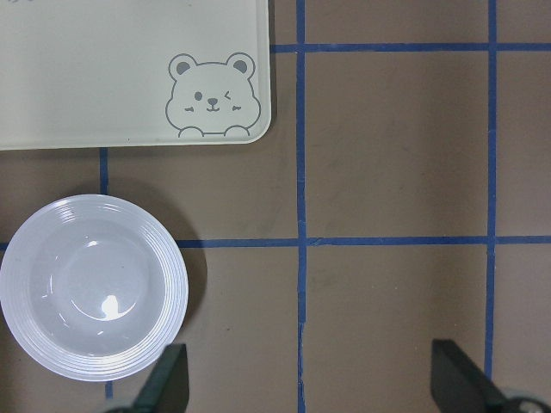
Input: Right or left: which way to slide the gripper toward the empty round white plate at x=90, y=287?
Options: right | left
Output: left
